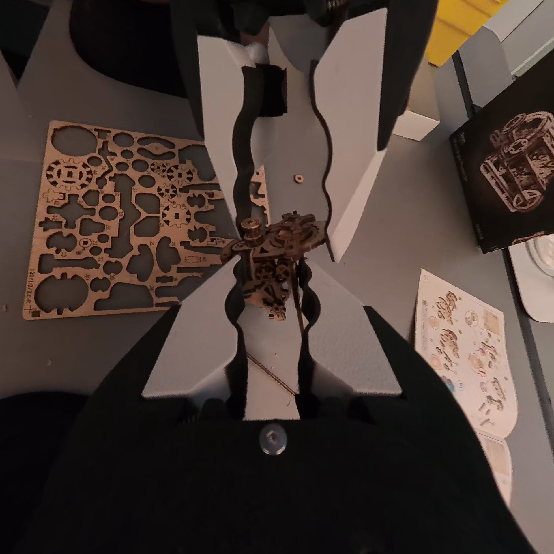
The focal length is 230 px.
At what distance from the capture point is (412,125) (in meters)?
0.32

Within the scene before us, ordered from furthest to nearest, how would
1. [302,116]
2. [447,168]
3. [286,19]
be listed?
[447,168] > [302,116] > [286,19]

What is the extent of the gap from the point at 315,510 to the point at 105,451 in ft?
0.15

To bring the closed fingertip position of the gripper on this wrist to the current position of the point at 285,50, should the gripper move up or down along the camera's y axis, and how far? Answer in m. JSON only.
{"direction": "up", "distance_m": 0.093}

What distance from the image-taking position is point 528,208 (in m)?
0.28

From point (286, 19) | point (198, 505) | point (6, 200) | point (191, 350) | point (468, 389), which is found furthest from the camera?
point (468, 389)

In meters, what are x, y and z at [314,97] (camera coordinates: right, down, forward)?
(0.015, -0.071, 0.093)

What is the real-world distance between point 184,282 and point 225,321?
0.413ft

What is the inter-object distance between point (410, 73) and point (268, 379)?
203 mm

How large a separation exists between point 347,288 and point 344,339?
0.17 meters

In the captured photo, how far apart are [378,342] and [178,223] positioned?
18.8cm

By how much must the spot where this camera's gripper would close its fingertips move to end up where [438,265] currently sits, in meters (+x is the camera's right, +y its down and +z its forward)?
(0.206, -0.002, 0.142)

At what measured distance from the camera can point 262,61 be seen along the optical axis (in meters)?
0.12

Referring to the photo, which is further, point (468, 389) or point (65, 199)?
point (468, 389)

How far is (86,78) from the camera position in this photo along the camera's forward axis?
0.21 metres

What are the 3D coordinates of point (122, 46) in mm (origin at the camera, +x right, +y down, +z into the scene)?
(-144, -216, 217)

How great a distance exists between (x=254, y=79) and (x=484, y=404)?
35.5 cm

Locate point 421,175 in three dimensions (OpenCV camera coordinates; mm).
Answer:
(206, -144, 330)

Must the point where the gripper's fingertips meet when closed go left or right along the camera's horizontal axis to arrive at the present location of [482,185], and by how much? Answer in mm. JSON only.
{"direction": "right", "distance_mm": 288}

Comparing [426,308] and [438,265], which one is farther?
[438,265]

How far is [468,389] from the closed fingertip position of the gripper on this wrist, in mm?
263

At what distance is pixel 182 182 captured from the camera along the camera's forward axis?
0.705 feet

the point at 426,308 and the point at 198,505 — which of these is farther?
the point at 426,308

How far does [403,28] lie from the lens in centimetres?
7.3

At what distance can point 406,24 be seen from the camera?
0.238 ft

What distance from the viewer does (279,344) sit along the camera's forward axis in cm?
20.8

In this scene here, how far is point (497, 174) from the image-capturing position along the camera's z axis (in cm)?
30.7
